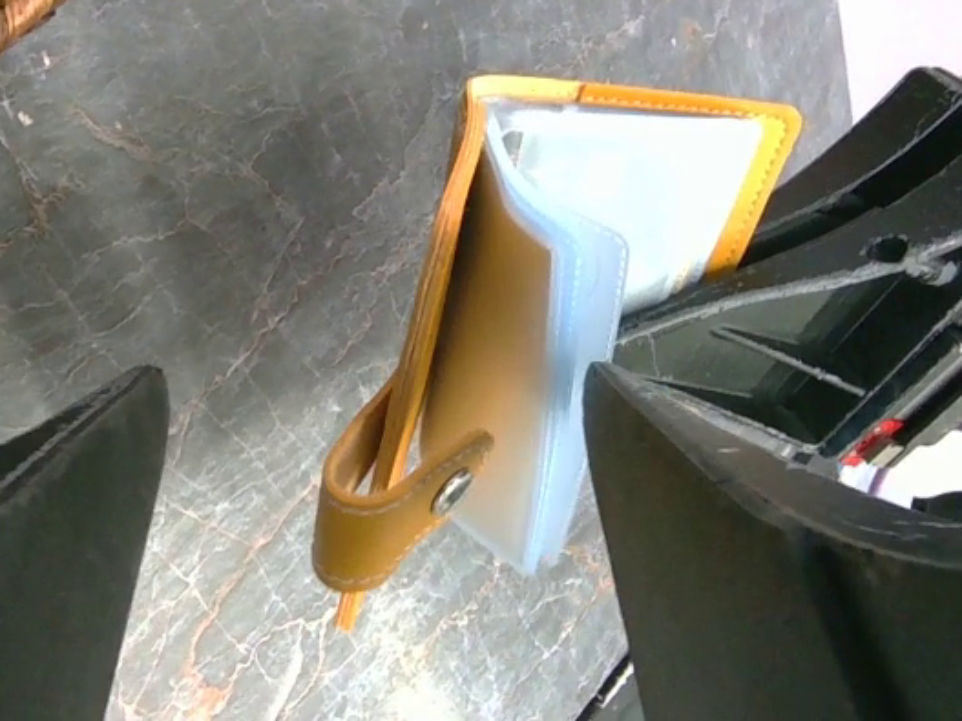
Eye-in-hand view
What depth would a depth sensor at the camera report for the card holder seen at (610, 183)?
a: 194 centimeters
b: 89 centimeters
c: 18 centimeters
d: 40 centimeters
c: 18 centimeters
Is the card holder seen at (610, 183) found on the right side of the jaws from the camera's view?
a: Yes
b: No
a: Yes
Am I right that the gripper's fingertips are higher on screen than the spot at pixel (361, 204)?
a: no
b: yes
a: no
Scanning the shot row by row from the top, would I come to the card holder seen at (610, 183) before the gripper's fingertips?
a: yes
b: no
a: yes
